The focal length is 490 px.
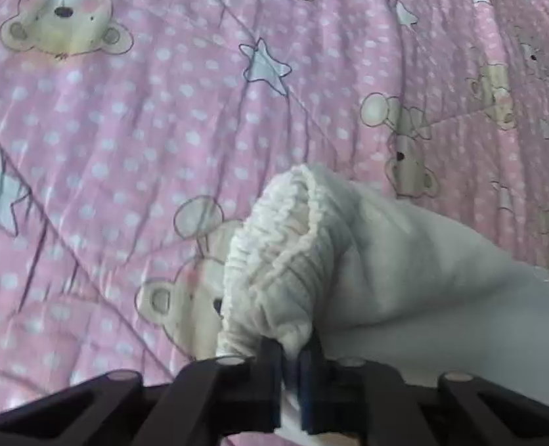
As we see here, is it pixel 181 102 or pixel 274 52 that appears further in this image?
pixel 274 52

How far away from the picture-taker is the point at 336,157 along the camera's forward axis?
0.221 metres

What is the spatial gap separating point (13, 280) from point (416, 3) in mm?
288

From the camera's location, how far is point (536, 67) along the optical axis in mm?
377

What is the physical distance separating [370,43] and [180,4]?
11.0cm

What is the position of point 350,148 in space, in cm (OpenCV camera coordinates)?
(3.5, -3.5, 22.6)

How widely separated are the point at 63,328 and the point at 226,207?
0.075m

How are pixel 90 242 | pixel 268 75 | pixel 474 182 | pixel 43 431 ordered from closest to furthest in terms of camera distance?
pixel 43 431 < pixel 90 242 < pixel 268 75 < pixel 474 182

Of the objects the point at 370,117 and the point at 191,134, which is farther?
the point at 370,117

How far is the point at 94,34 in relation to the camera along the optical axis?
0.177m

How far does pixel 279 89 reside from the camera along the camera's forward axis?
0.216 meters

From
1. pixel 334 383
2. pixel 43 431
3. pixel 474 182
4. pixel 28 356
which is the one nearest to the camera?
pixel 43 431

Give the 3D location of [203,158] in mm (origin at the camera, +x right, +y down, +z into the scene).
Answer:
(-27, -25, 187)

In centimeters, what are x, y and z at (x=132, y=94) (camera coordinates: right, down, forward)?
(-5.4, -4.9, 17.9)

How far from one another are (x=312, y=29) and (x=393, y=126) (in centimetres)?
6.4

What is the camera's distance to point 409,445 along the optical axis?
0.224 feet

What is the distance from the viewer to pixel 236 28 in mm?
214

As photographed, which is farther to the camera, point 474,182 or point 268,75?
point 474,182

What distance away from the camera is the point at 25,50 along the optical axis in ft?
0.527

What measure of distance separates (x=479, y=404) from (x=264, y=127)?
5.94 inches

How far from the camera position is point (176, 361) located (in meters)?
0.160

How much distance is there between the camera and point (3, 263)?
13.9 cm

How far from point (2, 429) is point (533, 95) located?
40.9 centimetres
